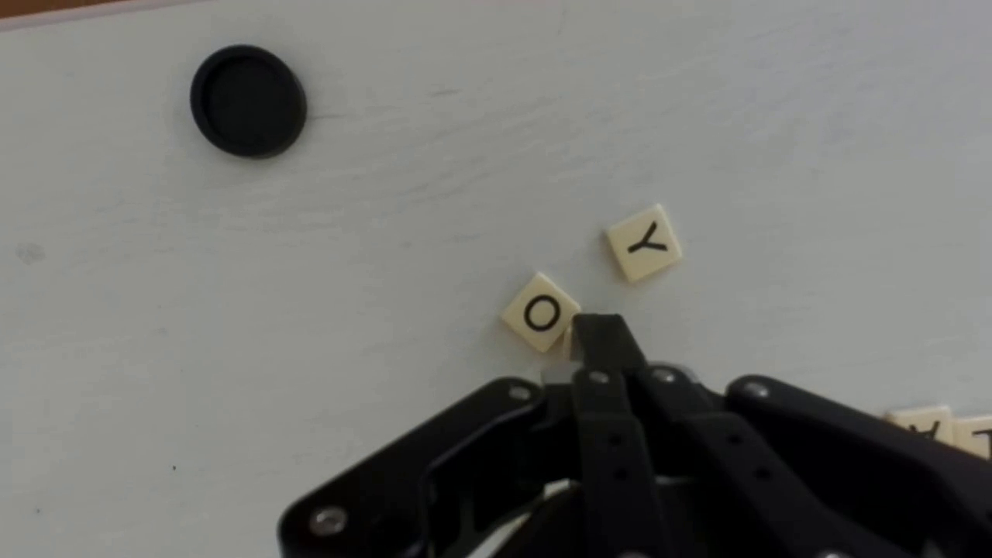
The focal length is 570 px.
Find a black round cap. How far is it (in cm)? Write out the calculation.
Position in the image: (249, 100)
Edges: (190, 101), (306, 101)
Span in pixels = 306 − 190 = 116 px
Actual span ≈ 3.3 cm
Depth = focal length × actual span / span in pixels = 570 × 3.3 / 116 = 16.2 cm
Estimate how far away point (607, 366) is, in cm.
13.3
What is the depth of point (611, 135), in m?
0.17
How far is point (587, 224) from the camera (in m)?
0.18
